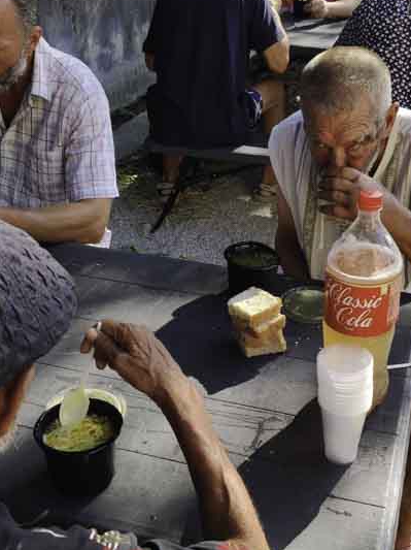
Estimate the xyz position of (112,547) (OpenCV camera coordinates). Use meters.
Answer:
(-0.13, 0.37, 0.99)

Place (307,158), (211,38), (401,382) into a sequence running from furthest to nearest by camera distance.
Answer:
(211,38) > (307,158) > (401,382)

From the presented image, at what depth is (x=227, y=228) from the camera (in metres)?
4.75

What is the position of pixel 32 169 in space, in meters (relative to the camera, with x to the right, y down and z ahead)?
(-0.66, -0.40, 2.81)

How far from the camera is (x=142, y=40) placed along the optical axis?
666 cm

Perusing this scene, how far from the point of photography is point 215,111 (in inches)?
169

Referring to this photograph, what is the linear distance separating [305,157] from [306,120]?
0.21 meters

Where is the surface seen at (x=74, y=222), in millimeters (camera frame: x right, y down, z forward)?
(-469, -188, 2628)

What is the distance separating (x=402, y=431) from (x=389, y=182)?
3.18ft

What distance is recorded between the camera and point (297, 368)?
5.95 feet

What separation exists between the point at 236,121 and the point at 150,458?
3.07 metres

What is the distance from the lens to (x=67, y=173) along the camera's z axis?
2.77m

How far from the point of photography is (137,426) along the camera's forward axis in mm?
1658

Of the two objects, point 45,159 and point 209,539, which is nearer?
point 209,539

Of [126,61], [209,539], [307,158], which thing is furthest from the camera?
[126,61]

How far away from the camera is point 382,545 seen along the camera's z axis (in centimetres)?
136

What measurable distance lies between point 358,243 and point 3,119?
1.60 metres

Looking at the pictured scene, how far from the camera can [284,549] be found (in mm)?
1363

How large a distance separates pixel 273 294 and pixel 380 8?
7.71ft

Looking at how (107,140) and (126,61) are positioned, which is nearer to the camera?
(107,140)

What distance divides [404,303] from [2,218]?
1.34m

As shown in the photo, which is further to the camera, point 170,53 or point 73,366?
point 170,53

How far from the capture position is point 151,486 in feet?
4.93
